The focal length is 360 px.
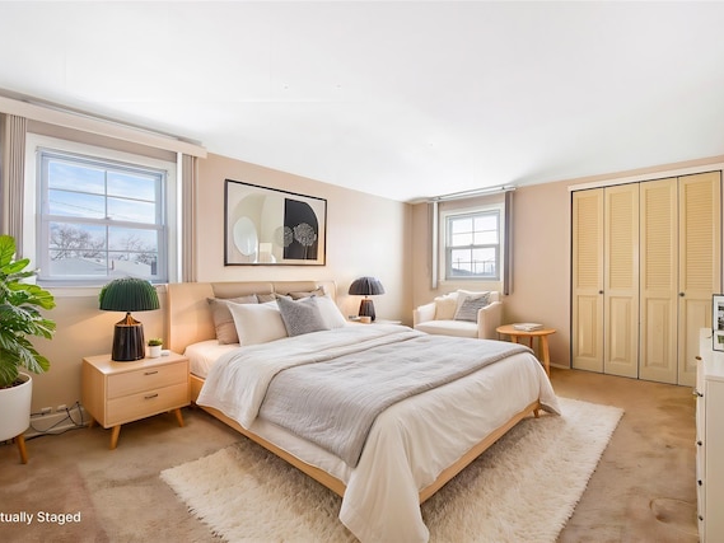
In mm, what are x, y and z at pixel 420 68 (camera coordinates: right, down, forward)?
(368, -1270, 2229)

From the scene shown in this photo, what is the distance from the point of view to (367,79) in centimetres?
236

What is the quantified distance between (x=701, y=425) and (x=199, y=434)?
2.99 m

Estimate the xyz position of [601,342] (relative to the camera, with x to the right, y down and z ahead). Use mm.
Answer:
(2811, 838, 4130)

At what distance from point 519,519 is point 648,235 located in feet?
11.6

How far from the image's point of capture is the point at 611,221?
406 cm

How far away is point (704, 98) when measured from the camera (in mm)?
2557

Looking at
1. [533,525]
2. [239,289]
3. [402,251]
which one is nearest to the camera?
[533,525]

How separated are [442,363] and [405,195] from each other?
3460 millimetres

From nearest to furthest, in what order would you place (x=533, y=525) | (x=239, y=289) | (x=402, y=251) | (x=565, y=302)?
(x=533, y=525), (x=239, y=289), (x=565, y=302), (x=402, y=251)

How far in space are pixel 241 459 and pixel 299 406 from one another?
0.72 m

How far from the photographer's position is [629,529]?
5.37 feet

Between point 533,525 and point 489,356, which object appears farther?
point 489,356

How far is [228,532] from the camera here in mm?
1658

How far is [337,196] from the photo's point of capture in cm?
473

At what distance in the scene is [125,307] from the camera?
2571 millimetres

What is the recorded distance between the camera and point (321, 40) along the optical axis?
1.99 m

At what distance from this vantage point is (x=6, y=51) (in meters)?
2.09

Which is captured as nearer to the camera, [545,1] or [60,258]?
[545,1]

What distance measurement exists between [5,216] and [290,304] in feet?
6.68

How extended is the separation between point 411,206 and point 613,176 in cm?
280

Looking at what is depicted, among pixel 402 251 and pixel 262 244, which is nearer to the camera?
pixel 262 244

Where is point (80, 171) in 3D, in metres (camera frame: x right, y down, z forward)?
(-2.25, -0.80, 2.94)
